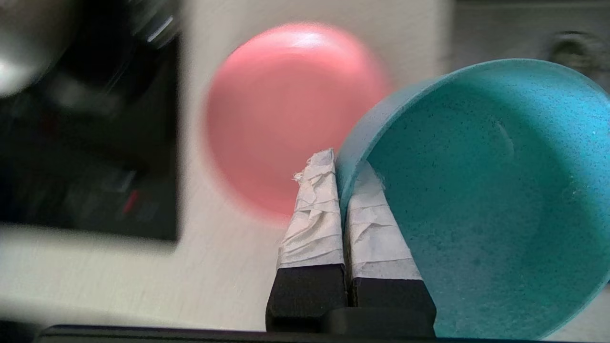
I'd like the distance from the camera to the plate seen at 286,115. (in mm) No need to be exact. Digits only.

338

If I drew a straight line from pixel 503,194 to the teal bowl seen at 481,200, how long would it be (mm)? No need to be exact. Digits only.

13

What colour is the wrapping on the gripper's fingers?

The wrapping on the fingers is white.

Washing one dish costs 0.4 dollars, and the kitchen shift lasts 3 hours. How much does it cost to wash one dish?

Washing one dish costs 0.4 dollars.

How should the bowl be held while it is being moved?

Firmly by the rim, without squeezing hard

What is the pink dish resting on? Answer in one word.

Counter

